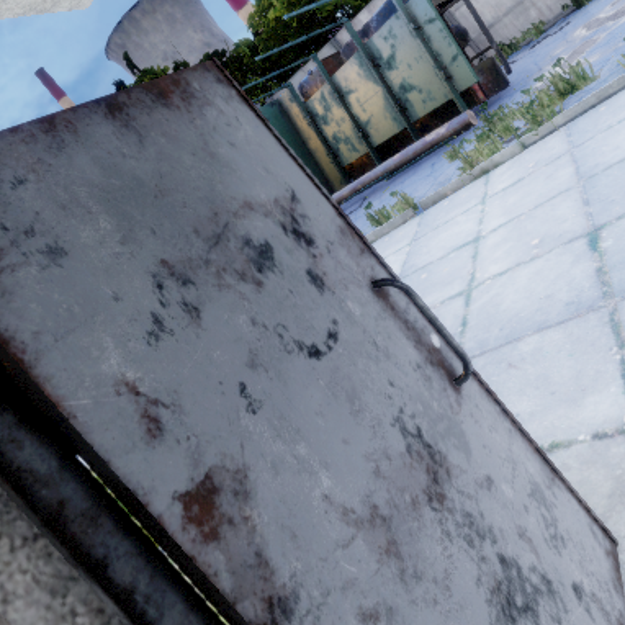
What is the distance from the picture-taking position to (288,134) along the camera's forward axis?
46.6 ft

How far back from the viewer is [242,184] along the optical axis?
142 cm

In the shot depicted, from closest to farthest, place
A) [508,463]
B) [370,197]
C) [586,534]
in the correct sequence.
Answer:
[508,463] < [586,534] < [370,197]

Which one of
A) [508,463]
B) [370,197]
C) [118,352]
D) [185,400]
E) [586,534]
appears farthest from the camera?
[370,197]

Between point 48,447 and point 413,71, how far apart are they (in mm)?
11154

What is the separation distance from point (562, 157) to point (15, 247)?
5.96 meters

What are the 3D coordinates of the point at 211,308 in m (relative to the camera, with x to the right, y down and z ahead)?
(-0.22, -0.01, 1.14)

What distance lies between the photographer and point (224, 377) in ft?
3.59

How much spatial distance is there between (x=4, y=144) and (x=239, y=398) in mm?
686

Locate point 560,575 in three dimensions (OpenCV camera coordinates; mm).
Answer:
(684, 723, 1760)

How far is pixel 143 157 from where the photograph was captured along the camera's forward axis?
1163 mm

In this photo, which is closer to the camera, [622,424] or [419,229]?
[622,424]

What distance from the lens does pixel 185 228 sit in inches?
46.4

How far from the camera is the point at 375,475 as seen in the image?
4.34 ft

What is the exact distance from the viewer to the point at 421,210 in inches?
306

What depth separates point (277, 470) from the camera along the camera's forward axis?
43.4 inches

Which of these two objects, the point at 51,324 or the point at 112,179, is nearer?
the point at 51,324

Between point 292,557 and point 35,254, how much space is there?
723 mm

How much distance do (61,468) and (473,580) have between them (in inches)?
41.3

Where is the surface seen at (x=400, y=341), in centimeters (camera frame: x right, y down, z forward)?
(25, 7, 167)

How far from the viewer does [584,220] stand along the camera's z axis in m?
4.35

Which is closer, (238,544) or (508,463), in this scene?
(238,544)

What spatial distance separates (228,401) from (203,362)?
0.30 ft
